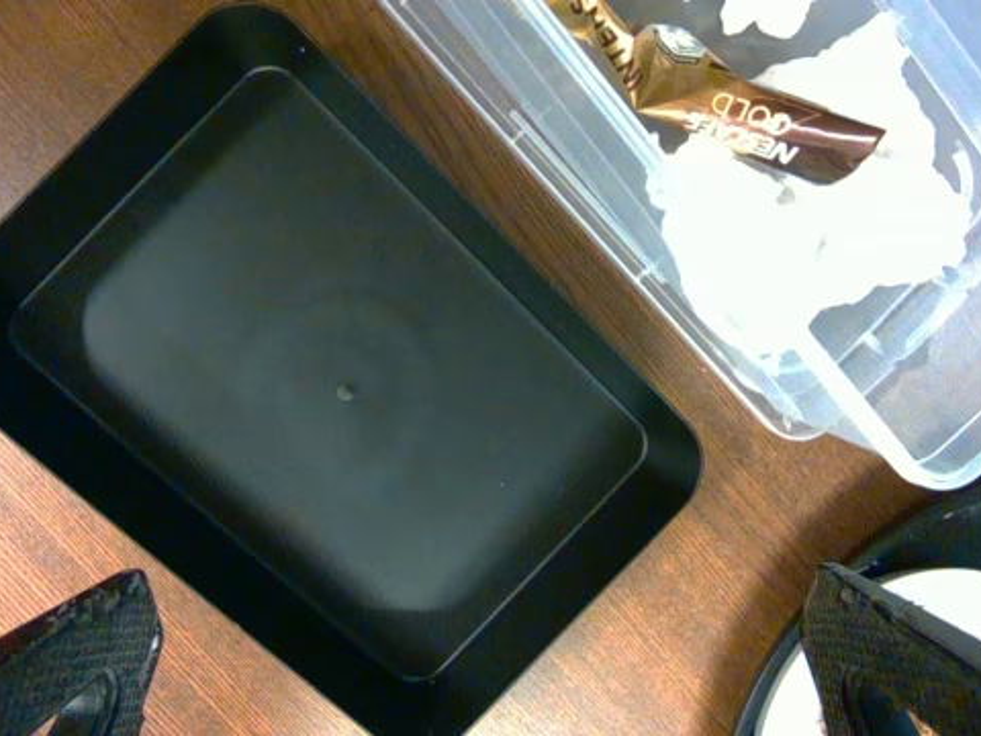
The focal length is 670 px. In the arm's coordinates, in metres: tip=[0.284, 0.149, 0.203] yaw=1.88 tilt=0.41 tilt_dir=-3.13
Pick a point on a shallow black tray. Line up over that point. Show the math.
Shallow black tray: at (246, 324)
Where the gripper would land: (425, 412)
Gap right in the picture ≈ -0.079 m
Gap up in the picture ≈ 0.040 m
Picture right, in the arm's axes = (cos(yaw), sin(yaw)) = (cos(1.88), sin(1.88)) = (-0.304, 0.953)
Picture up, in the arm's axes = (-sin(yaw), cos(yaw)) = (-0.953, -0.304)
Move = gap right * picture right + gap up * picture up = -0.079 * (-0.304, 0.953) + 0.040 * (-0.953, -0.304) = (-0.014, -0.087) m
Goal = tip + move = (0.284, 0.149) + (-0.014, -0.087) = (0.270, 0.062) m
Length of the move = sqrt((-0.014)^2 + (-0.087)^2) = 0.088 m
Lined up before moving (within 0.02 m)? 0.088 >= 0.02, so no
